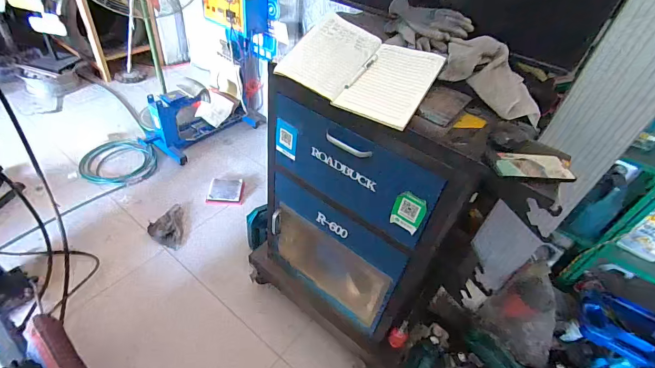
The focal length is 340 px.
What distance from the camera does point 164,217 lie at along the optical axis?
6.122 feet

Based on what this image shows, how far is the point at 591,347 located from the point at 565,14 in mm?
1273

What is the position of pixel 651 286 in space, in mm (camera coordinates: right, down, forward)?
(1330, 419, 1448)

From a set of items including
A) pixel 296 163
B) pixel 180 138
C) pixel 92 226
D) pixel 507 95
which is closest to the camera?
pixel 507 95

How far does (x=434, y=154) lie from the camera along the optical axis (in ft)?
2.443

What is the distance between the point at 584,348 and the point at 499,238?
2.208 feet

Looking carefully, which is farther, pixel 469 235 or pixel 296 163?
pixel 469 235

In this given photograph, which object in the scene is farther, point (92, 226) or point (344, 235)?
point (92, 226)

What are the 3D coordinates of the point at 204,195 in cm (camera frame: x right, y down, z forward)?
(-73.1, 6.5, 202.5)

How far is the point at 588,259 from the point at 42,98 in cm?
320.3

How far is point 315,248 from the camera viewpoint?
137.0 cm

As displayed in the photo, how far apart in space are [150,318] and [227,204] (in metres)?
0.706

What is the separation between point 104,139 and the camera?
220.4 cm

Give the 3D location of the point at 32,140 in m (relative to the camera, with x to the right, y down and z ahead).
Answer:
(-1.763, -0.261, 1.999)

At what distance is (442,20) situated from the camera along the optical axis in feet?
2.714

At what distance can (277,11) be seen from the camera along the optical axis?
1852 millimetres

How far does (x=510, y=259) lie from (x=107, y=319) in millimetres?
1634

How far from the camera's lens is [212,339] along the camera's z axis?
1.488 meters

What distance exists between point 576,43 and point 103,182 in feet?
7.367

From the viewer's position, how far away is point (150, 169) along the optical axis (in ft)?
6.900

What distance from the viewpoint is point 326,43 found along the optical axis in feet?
2.794

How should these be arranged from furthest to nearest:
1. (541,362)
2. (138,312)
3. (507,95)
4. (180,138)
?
(180,138), (138,312), (541,362), (507,95)

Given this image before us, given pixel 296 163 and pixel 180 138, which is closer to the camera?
pixel 296 163
